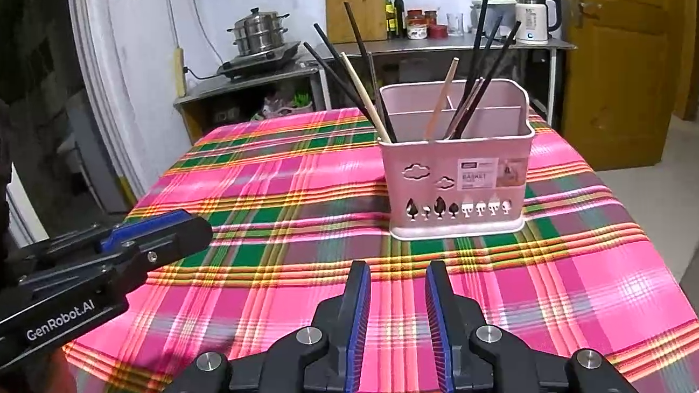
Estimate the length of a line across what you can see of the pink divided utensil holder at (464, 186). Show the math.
Actual size ≈ 13.8 cm
Opposite edges: (383, 163), (529, 155)
Size in pixels = √((529 − 383)² + (163 − 155)²) = 146 px
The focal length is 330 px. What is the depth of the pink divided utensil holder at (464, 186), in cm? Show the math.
Distance from the camera = focal length × actual size ÷ size in pixels = 330 × 13.8 ÷ 146 = 31.2 cm
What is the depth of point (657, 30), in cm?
119.5
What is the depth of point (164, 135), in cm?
124.8
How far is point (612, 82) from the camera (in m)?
1.37
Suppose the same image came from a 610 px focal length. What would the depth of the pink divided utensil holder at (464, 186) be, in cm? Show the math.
Distance from the camera = focal length × actual size ÷ size in pixels = 610 × 13.8 ÷ 146 = 57.7 cm
